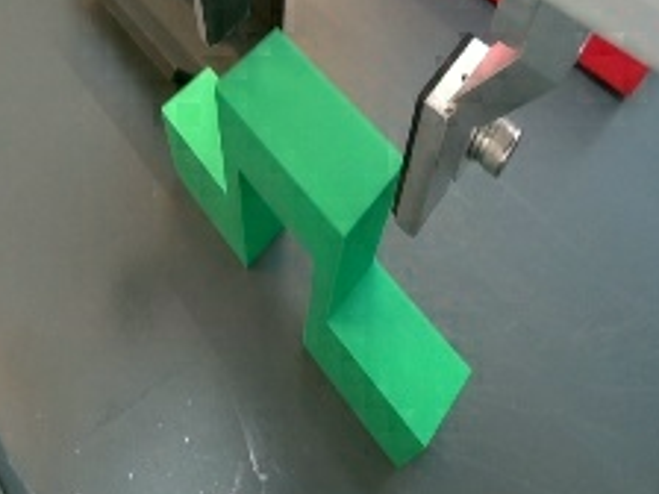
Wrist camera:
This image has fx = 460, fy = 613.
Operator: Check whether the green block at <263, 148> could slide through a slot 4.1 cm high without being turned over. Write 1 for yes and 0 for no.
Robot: 0
